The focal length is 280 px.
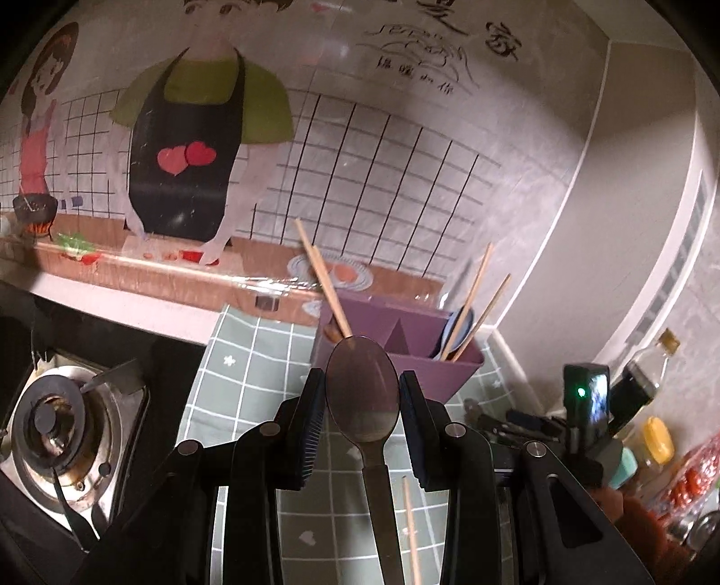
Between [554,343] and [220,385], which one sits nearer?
[220,385]

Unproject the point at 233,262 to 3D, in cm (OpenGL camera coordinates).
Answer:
(-17.2, 5.6, -34.3)

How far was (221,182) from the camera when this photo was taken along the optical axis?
0.28 m

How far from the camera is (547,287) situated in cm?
36.6

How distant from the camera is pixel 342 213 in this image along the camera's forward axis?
1.067 ft

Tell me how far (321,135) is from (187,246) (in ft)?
0.74

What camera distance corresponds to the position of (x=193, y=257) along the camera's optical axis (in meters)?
0.33

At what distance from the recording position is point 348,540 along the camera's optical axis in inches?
7.21

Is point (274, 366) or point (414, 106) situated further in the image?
point (274, 366)

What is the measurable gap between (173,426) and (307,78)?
390mm

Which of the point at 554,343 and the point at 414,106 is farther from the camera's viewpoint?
the point at 554,343

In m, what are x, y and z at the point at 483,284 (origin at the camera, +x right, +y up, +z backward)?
(0.195, 0.031, -0.414)

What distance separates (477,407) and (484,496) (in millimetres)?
369

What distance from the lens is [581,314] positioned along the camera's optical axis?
11.59 inches

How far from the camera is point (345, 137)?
27.0 cm

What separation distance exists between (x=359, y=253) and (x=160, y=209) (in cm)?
28.2

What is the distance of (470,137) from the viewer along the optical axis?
0.28 metres
